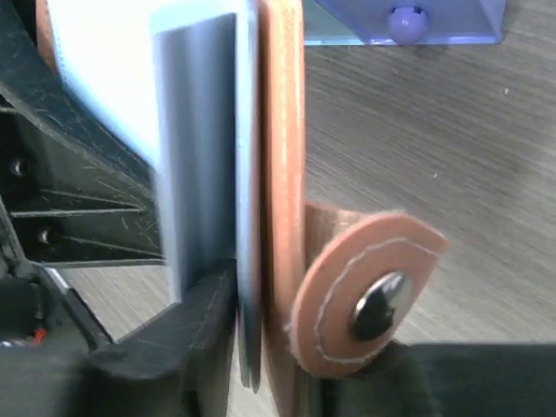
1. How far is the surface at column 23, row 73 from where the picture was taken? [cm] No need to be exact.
I'd say 14 cm.
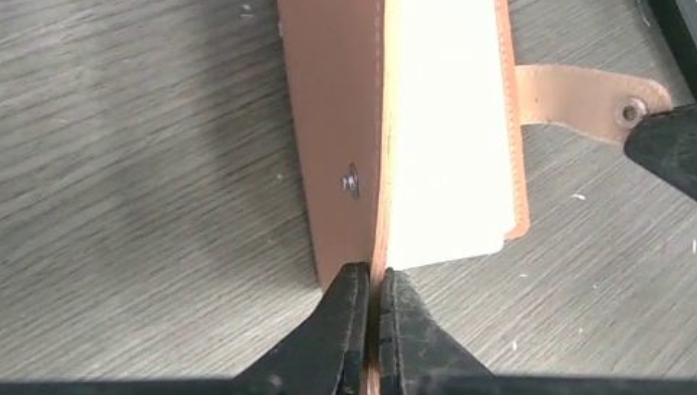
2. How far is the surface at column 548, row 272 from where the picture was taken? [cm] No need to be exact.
I'd say 29 cm.
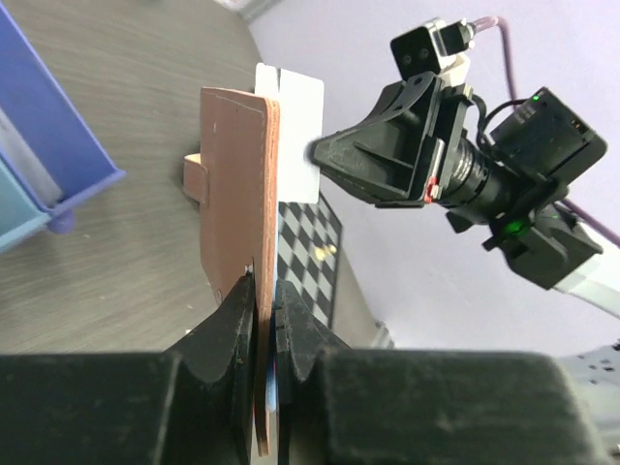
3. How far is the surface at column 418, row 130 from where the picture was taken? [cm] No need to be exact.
I'd say 32 cm.
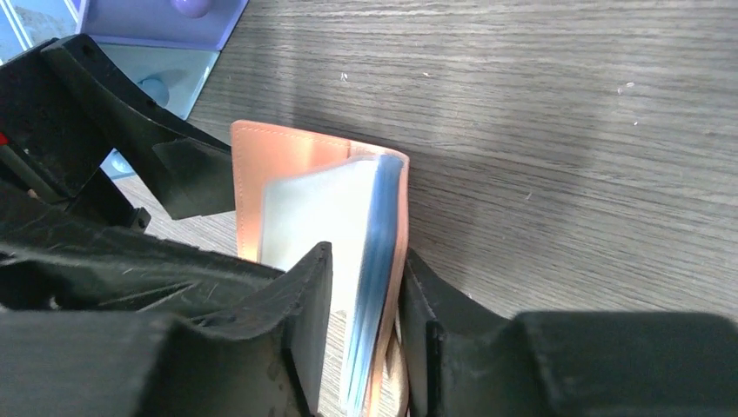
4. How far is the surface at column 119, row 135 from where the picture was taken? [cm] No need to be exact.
I'd say 18 cm.
